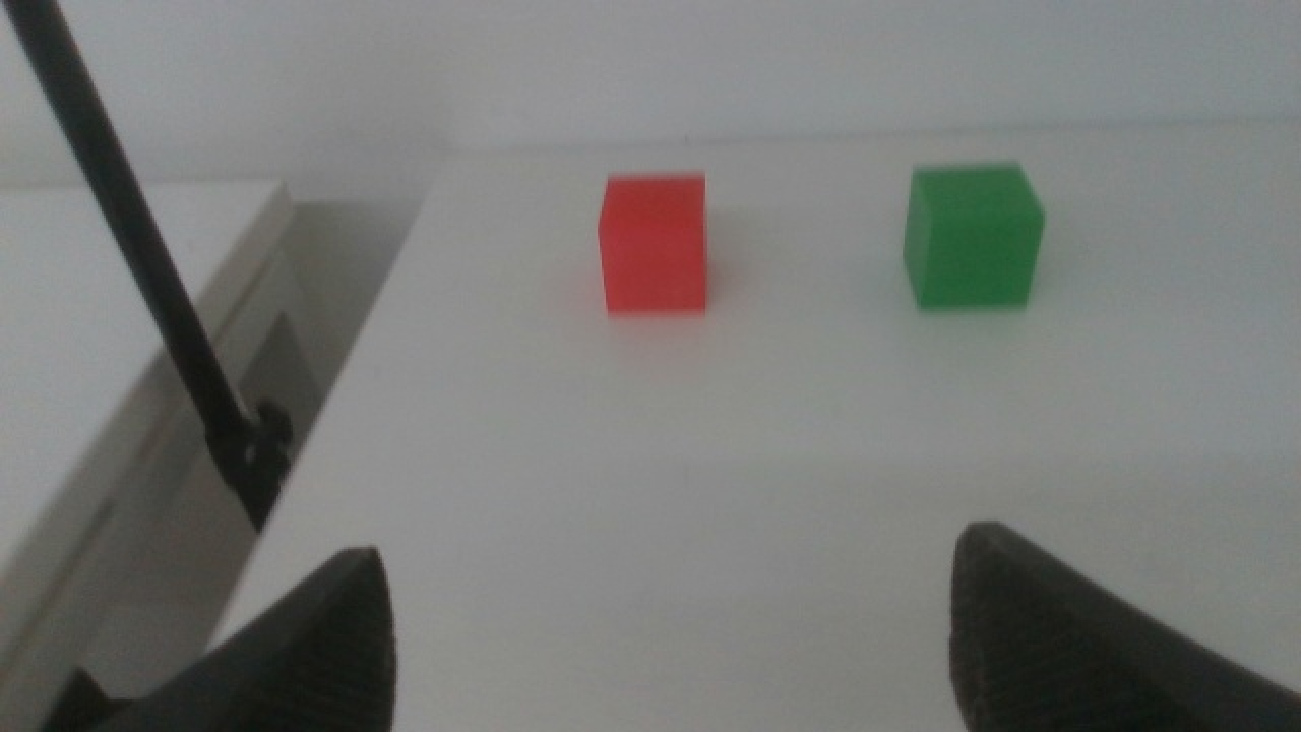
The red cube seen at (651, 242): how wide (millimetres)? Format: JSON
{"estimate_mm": 50}
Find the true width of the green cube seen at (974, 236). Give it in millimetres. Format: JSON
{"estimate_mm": 62}
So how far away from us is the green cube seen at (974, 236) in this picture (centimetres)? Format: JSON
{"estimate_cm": 41.9}
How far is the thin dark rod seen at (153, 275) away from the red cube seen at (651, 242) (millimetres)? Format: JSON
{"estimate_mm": 227}
